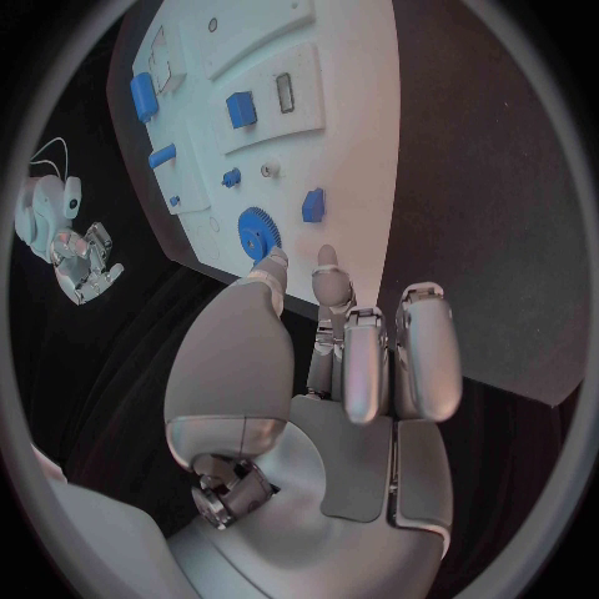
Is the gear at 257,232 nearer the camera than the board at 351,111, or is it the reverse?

the board

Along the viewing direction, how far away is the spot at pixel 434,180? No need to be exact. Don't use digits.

nine centimetres

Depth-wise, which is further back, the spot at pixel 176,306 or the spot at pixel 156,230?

the spot at pixel 176,306

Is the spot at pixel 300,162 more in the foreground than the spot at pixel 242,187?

yep

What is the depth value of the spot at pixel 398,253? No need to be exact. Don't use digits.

fourteen centimetres

